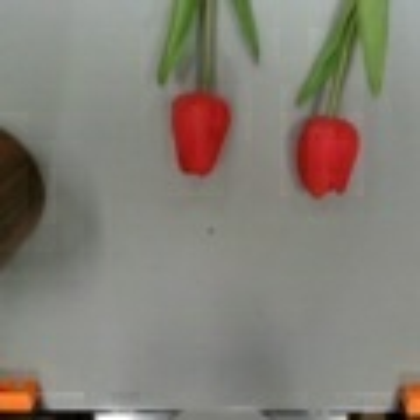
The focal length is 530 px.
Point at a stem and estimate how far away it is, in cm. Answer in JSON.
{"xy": [208, 26], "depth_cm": 29.0}
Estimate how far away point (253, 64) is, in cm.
30.0
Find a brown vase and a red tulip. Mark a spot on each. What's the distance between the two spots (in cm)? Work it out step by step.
Brown vase: pixel (22, 190), depth ≈ 29.8 cm
Red tulip: pixel (327, 148), depth ≈ 29.1 cm
Offset across the image ≈ 17.0 cm
Depth offset = 29.8 − 29.1 = 0.7 cm
Total distance = √(offset across the image² + depth offset²) = √(17.0² + 0.7²) = 17.0 cm
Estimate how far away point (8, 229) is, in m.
0.276
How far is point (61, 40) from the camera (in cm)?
29.7
